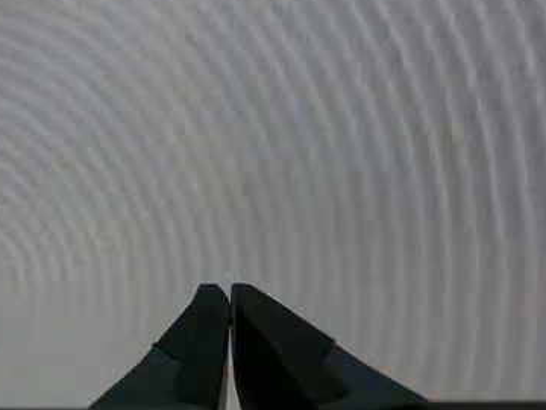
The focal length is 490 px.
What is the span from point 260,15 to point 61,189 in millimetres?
74

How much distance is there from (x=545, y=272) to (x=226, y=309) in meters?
0.083

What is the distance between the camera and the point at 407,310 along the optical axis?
0.439ft

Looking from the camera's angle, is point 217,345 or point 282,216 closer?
point 217,345

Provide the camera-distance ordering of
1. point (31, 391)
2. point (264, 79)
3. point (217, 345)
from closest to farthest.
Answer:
point (217, 345) < point (264, 79) < point (31, 391)

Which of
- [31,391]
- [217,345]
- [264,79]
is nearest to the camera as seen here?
[217,345]

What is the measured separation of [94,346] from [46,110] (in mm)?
74

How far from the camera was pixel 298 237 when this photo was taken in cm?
13.3

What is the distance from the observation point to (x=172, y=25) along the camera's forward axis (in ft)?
0.419

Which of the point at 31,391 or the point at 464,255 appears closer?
the point at 464,255

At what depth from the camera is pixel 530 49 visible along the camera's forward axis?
121mm

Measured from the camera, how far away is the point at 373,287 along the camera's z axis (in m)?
0.134

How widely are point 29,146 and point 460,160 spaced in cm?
11.7

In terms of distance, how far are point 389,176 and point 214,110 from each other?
4.7 centimetres

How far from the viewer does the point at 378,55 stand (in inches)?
4.86

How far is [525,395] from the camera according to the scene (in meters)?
0.135

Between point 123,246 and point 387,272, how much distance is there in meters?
0.073

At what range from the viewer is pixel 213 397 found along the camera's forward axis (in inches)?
2.33

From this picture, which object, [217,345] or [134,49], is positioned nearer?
[217,345]

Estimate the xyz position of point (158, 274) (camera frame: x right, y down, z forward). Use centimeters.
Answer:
(-3.3, 2.0, 14.1)

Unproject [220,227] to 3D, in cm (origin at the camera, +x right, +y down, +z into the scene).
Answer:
(-1.5, 0.6, 13.5)

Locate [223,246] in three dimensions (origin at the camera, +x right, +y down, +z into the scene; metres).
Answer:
(-0.014, 0.012, 0.136)

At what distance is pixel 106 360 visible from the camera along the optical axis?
0.486ft
